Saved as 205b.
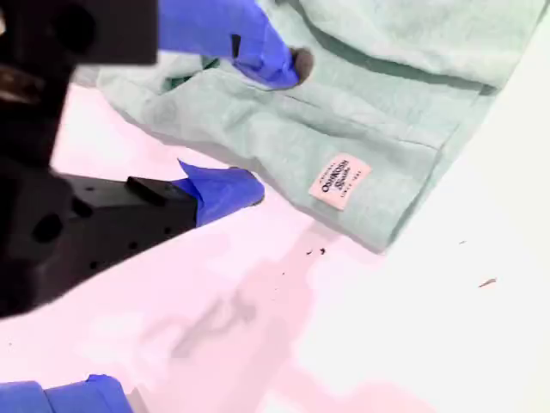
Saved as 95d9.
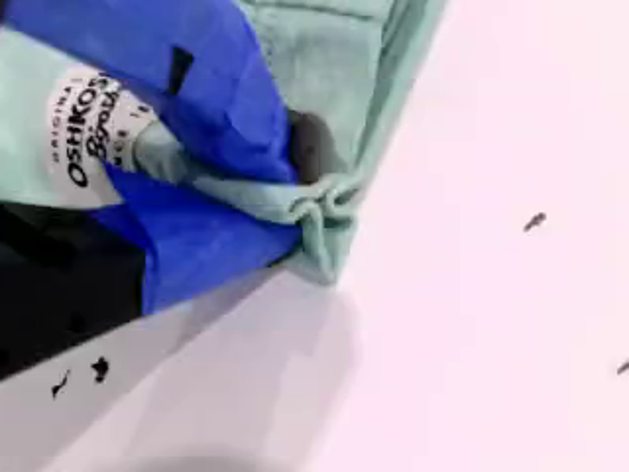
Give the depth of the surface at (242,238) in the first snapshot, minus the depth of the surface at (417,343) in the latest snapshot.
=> 8.3 cm
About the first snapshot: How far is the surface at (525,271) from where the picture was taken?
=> approx. 14.3 cm
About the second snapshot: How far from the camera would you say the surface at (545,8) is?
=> approx. 11.9 cm
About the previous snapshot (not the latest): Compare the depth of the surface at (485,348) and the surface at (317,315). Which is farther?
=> the surface at (317,315)
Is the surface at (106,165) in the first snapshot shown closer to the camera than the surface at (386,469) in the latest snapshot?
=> no
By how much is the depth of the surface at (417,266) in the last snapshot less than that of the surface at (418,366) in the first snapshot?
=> 3.6 cm
